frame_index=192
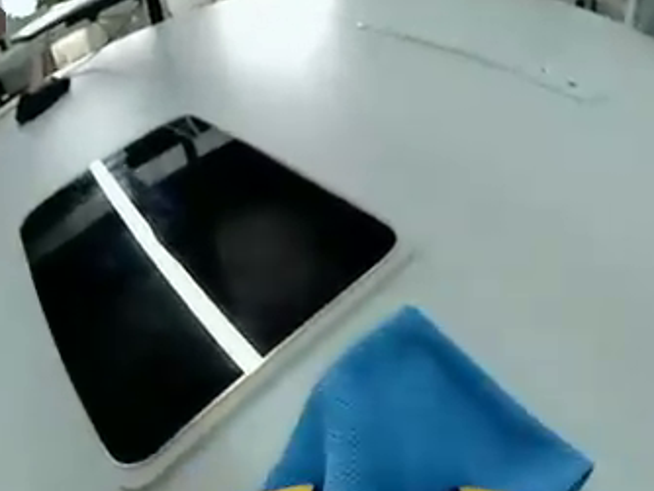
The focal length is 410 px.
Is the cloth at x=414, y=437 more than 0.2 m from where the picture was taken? No.
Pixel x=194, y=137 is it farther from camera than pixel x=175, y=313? Yes.
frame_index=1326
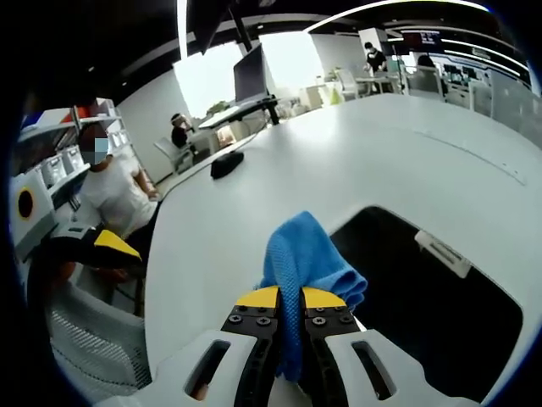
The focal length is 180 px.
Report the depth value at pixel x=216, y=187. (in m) 0.337
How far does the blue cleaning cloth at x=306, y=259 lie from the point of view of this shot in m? 0.121
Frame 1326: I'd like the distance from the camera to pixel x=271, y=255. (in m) 0.126
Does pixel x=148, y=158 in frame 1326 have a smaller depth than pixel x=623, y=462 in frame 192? No.
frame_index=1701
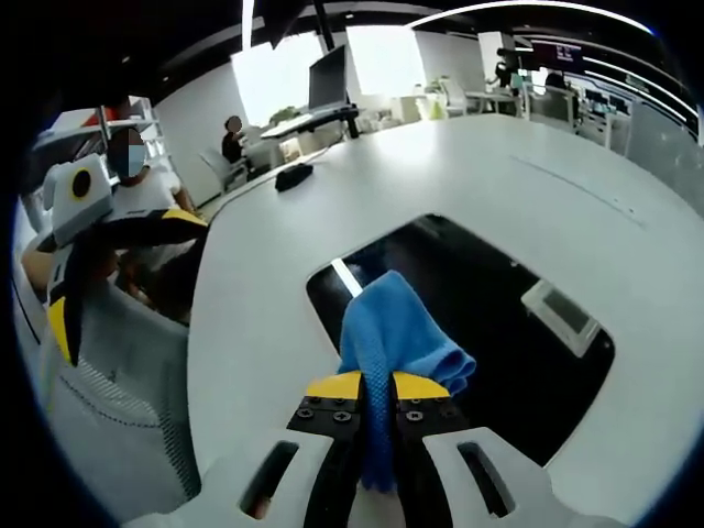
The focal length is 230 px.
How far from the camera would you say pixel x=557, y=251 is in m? 0.168
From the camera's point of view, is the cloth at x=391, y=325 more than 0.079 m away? Yes.
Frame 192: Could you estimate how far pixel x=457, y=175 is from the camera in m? 0.229
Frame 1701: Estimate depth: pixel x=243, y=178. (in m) 2.006
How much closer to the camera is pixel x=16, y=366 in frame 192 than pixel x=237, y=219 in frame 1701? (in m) 0.213
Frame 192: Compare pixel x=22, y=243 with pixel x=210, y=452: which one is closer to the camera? pixel x=210, y=452
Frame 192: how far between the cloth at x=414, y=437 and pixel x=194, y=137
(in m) 0.249
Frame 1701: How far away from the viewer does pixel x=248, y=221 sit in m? 0.353
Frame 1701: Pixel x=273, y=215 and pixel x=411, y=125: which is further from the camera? pixel x=411, y=125
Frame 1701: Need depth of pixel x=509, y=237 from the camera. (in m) 0.195
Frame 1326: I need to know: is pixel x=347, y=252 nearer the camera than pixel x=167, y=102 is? Yes.
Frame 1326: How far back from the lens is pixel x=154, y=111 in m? 3.004
